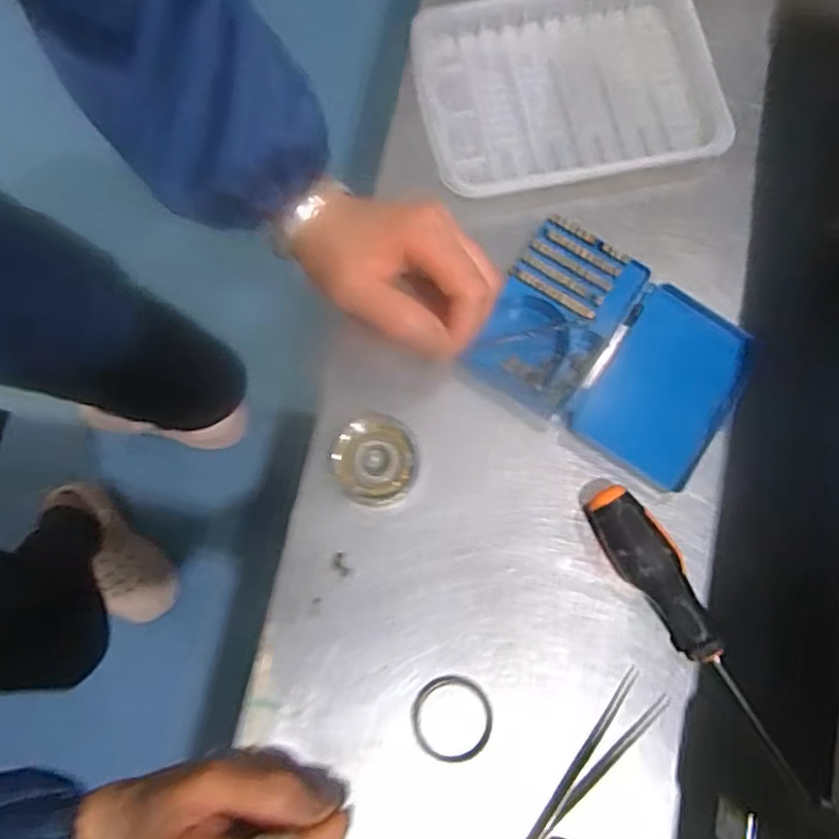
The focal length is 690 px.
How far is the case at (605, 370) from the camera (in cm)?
39.6
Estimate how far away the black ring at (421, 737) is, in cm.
36.1
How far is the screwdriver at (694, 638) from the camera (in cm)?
35.9
